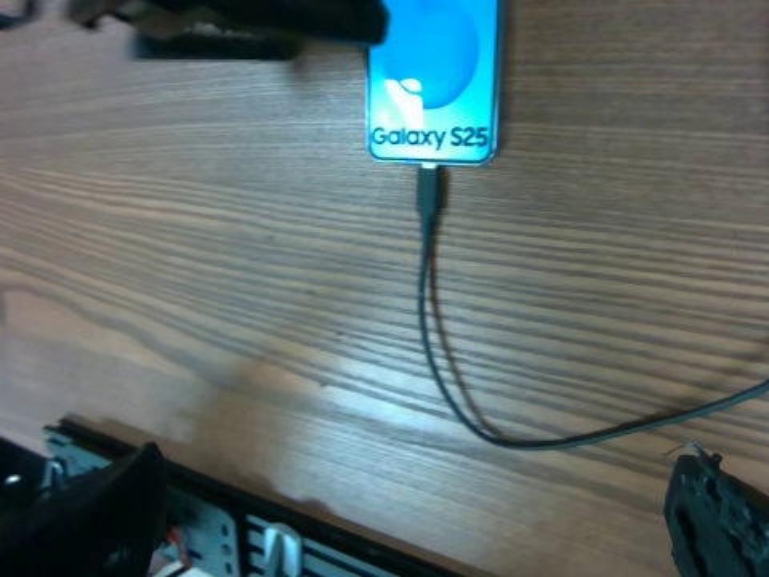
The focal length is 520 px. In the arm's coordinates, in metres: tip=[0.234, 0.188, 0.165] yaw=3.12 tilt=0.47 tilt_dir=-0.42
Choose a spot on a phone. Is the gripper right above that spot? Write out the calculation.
Phone: pixel (434, 63)
Where the gripper would land: (575, 276)
Gap right in the image ≈ -0.071 m
Gap up in the image ≈ 0.098 m
Image right, in the arm's axes = (cos(yaw), sin(yaw)) = (cos(3.12), sin(3.12)) = (-1.000, 0.022)
Image up, in the arm's axes = (-sin(yaw), cos(yaw)) = (-0.022, -1.000)
Move = gap right × image right + gap up × image up = -0.071 × (-1.000, 0.022) + 0.098 × (-0.022, -1.000) = (0.069, -0.100) m
New position = tip + move = (0.234, 0.188) + (0.069, -0.100) = (0.303, 0.088) m
Distance to move = √(0.069² + (-0.100)²) = 0.121 m
Lined up (within 0.02 m)? 0.121 ≥ 0.02, so no
